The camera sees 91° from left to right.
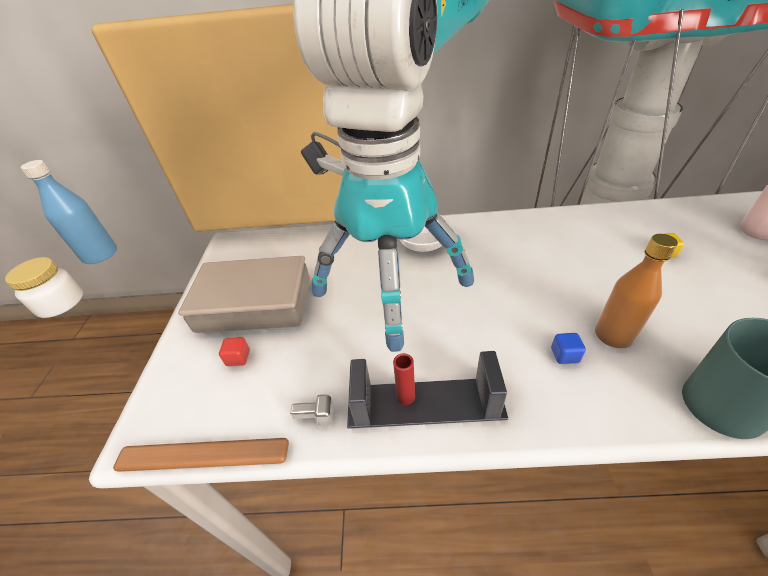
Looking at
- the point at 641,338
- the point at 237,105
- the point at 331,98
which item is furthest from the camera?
the point at 237,105

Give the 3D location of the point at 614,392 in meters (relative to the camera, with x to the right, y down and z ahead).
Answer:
(0.293, 0.133, 0.484)

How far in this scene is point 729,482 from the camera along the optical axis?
40.90 inches

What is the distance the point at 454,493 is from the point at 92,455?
1.159 m

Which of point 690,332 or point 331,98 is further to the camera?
point 690,332

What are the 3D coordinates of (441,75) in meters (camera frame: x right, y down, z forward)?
(0.163, -0.602, 1.078)

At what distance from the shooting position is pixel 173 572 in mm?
989

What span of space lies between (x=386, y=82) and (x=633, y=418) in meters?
0.470

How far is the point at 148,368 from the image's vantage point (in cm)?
56.9

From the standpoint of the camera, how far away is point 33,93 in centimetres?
109.1

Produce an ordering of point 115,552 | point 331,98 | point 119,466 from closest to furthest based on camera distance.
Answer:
point 331,98 < point 119,466 < point 115,552

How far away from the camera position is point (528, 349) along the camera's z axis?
54.1cm

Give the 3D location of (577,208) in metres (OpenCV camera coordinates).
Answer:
(0.397, -0.163, 0.780)

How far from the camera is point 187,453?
1.500 ft

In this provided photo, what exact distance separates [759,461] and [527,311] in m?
1.062

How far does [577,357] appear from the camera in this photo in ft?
1.655

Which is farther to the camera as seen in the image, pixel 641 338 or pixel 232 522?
pixel 232 522

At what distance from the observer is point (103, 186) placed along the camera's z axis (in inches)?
51.02

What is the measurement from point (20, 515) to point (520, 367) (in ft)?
4.926

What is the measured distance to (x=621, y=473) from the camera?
107.6cm

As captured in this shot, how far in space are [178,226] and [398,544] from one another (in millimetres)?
1275

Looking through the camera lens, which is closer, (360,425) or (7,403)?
(360,425)

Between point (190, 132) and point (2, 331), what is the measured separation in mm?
1776
